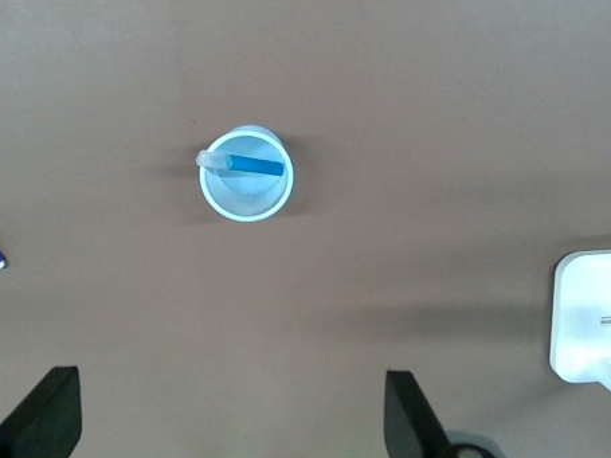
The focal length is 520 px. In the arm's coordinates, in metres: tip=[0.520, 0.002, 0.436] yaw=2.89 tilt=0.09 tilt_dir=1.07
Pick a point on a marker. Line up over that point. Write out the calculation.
Marker: at (249, 164)
Where the gripper would land: (266, 174)
Gap right in the picture: about -0.018 m
Gap up in the picture: about 0.013 m
Picture right, in the arm's axes = (cos(yaw), sin(yaw)) = (cos(2.89), sin(2.89)) = (-0.969, 0.249)
Picture up, in the arm's axes = (-sin(yaw), cos(yaw)) = (-0.249, -0.969)
Move = gap right * picture right + gap up * picture up = -0.018 * (-0.969, 0.249) + 0.013 * (-0.249, -0.969) = (0.014, -0.017) m
New position = tip + move = (0.520, 0.002) + (0.014, -0.017) = (0.534, -0.015) m
Distance to move = sqrt(0.014^2 + (-0.017)^2) = 0.022 m
Lined up before moving (within 0.02 m)? 0.022 >= 0.02, so no
